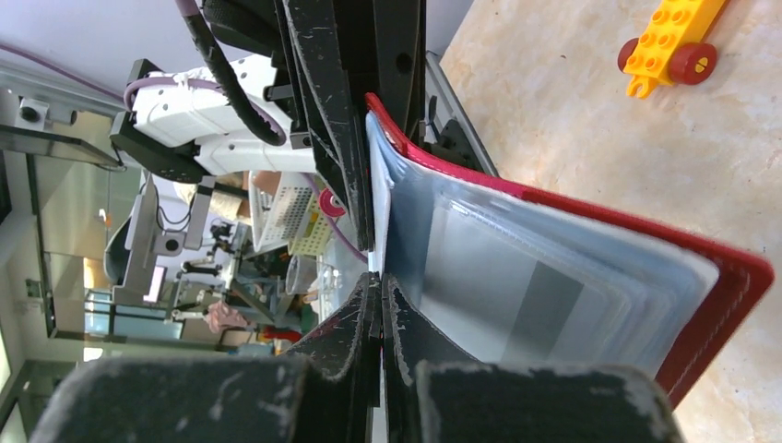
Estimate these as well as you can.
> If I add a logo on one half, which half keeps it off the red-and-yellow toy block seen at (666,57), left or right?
left
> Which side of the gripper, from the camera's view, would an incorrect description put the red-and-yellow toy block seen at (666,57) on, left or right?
left
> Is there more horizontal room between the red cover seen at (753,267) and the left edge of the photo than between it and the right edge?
yes
